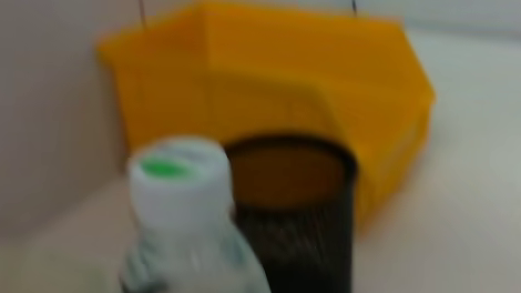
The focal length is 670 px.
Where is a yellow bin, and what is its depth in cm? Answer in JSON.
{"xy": [225, 71], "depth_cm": 44.5}
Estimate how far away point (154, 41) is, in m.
0.535
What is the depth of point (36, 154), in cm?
46.7
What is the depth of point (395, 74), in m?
0.531
